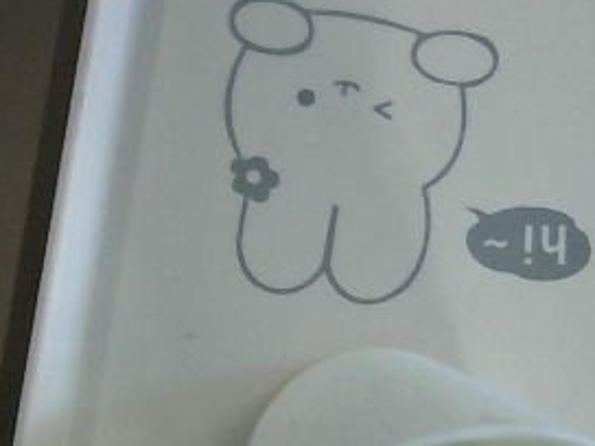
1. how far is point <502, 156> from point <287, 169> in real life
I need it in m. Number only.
0.049
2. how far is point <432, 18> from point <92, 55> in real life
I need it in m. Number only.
0.077
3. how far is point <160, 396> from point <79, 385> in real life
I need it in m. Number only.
0.018
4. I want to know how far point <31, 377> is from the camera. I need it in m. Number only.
0.226
